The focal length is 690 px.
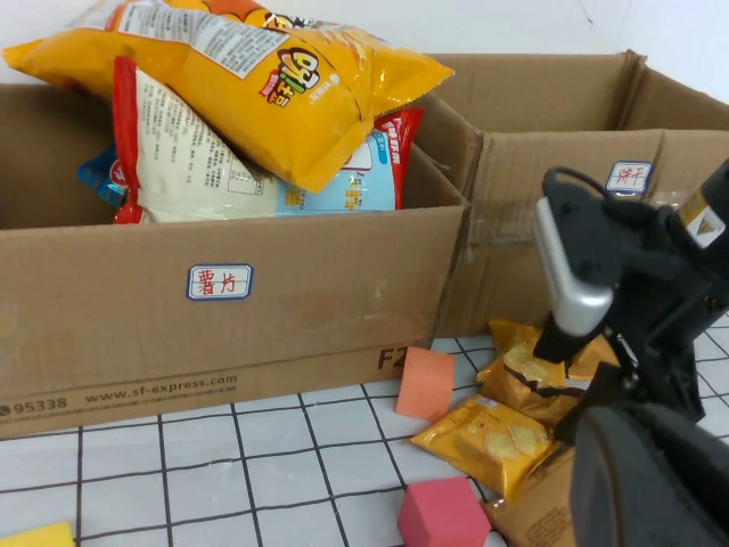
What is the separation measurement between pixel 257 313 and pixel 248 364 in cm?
4.6

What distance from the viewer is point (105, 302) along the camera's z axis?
401mm

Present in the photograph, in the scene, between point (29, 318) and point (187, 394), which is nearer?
point (29, 318)

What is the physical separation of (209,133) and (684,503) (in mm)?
371

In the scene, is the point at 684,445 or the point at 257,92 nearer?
the point at 684,445

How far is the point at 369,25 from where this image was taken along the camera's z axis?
1.971ft

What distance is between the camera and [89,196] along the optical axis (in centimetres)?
56.4

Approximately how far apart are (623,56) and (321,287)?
0.432 meters

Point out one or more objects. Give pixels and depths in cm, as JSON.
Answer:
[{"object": "crumpled orange packet", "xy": [524, 372], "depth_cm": 52.6}, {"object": "small yellow packet", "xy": [484, 439], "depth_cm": 45.2}]

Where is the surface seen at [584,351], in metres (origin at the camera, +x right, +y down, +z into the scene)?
(0.184, 0.056, 0.566)

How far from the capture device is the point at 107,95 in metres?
0.457

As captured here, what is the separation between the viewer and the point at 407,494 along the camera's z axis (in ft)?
1.336

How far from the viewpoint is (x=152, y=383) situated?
1.489ft

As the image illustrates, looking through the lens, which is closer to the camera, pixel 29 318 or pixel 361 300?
pixel 29 318

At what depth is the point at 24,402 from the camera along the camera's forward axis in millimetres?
428

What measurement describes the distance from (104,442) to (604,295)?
32.3cm

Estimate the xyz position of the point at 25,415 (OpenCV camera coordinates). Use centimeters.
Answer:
(-21.0, 8.3, 43.5)

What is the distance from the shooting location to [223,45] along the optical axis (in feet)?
1.331
